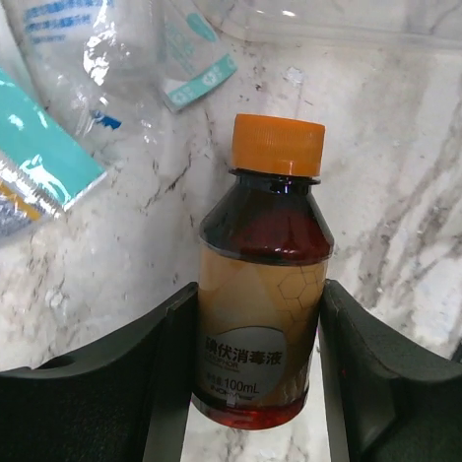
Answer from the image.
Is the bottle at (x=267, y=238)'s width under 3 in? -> Yes.
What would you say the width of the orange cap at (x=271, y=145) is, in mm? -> 15 mm.
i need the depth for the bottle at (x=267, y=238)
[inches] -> 4.3 in.
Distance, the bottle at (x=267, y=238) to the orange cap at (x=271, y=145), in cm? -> 2.6 cm.
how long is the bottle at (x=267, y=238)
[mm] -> 97 mm.
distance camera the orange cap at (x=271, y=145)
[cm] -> 10.8 cm.
